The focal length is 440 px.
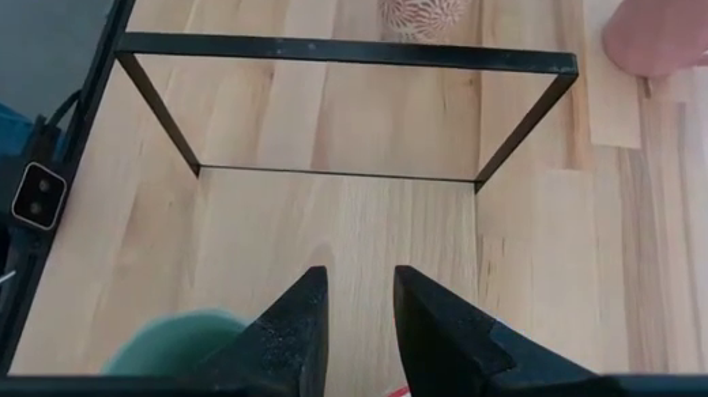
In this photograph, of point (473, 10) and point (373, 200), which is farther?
point (473, 10)

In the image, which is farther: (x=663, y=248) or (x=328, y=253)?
(x=663, y=248)

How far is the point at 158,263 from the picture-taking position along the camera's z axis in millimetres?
333

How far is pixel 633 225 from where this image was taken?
0.364 m

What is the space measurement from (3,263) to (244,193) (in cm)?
108.8

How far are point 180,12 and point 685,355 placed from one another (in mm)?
507

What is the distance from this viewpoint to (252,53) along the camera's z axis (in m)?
0.188

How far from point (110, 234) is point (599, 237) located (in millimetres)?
388

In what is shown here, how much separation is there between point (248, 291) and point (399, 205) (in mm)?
119

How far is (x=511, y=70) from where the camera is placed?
0.193 meters

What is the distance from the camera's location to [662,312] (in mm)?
341

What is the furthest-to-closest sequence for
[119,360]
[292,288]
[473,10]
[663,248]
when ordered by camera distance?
[473,10]
[663,248]
[119,360]
[292,288]

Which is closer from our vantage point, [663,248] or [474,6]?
[663,248]

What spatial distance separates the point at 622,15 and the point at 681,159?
13.1 centimetres

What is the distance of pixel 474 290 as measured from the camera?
0.972 ft

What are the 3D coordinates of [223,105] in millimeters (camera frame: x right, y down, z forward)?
(-115, -82, 383)

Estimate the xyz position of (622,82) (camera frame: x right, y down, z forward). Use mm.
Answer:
(239, -104, 410)

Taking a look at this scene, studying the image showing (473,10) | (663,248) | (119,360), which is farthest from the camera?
(473,10)

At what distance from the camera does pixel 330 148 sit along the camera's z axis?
0.373 metres

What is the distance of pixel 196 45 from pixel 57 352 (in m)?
0.263

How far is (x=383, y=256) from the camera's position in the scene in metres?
0.300

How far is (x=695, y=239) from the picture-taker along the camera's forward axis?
1.188 feet

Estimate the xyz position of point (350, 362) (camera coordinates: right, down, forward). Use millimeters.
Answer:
(-3, 103, 276)
